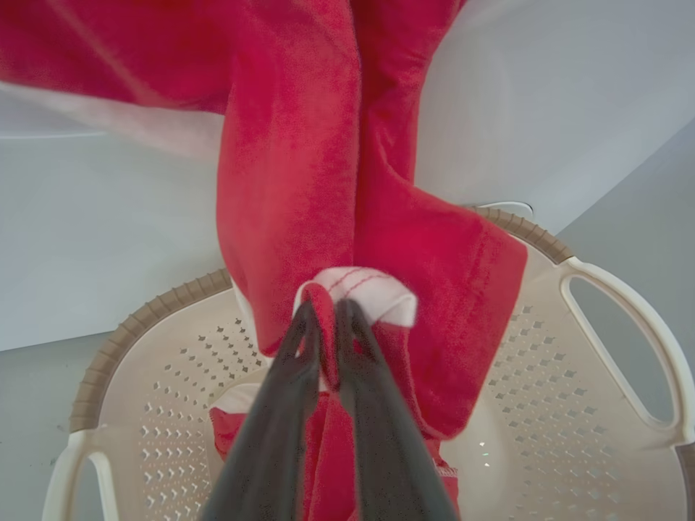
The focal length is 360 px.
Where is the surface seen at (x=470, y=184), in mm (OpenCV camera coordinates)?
(78, -48, 229)

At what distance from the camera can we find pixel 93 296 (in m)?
0.21

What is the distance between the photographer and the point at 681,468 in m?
0.17

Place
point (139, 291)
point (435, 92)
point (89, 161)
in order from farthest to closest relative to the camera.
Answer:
point (139, 291) > point (435, 92) > point (89, 161)

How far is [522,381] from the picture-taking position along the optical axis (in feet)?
0.87

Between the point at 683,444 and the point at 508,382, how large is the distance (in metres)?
0.11

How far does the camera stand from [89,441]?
0.450ft

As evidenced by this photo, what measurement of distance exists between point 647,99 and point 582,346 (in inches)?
5.73

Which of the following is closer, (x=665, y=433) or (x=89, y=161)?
(x=89, y=161)

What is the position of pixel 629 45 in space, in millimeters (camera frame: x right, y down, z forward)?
(125, -96, 160)

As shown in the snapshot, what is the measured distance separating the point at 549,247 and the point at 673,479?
13.8cm

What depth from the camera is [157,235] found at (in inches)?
7.03

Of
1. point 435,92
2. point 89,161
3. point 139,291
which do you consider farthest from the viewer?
point 139,291

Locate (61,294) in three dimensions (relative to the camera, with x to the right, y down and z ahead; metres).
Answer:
(-0.173, 0.021, 0.202)

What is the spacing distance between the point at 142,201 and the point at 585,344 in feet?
0.87

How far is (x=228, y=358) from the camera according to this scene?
23.8 centimetres

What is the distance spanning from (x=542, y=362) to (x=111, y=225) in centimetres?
28.1

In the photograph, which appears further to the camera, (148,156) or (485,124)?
(485,124)

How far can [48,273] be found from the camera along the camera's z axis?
179 mm

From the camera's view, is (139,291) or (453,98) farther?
(139,291)

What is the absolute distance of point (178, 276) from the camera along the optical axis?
0.715 ft

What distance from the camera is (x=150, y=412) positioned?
185mm

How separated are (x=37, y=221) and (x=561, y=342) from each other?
304 millimetres
